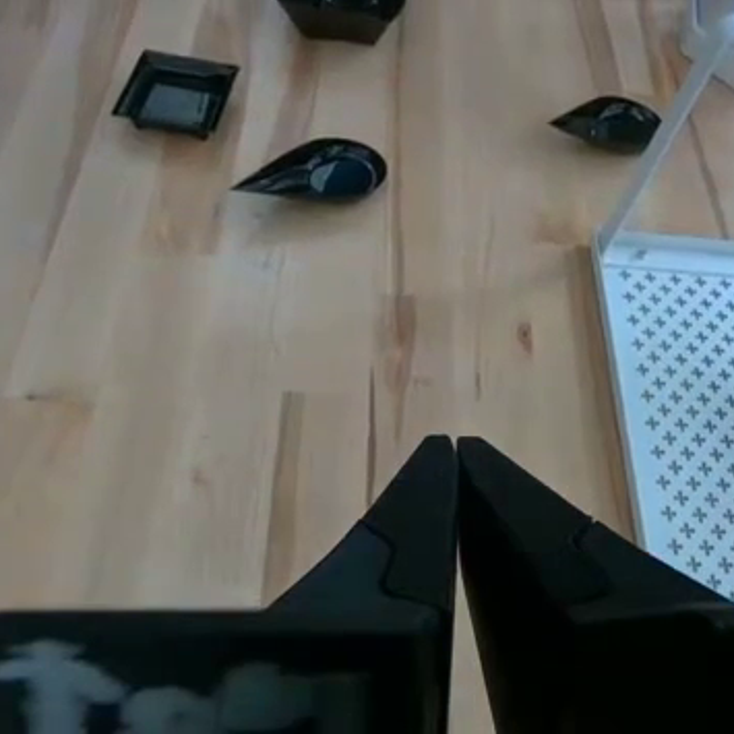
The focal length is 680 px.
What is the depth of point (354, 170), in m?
0.395
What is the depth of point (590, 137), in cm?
43.9
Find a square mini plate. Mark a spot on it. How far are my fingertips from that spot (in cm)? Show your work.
Where the fingertips would meet: pixel (469, 476), depth ≈ 10.9 cm
Square mini plate: pixel (176, 89), depth ≈ 41.8 cm
Forward = object depth − fingertip depth = 41.8 − 10.9 = 30.9 cm
Right of the fingertips ≈ -15.2 cm
Down from the fingertips ≈ -18.8 cm
Distance = √(forward² + right² + down²) = √(30.9² + (-15.2)² + (-18.8)²) = 39.2 cm
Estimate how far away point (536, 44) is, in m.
0.504
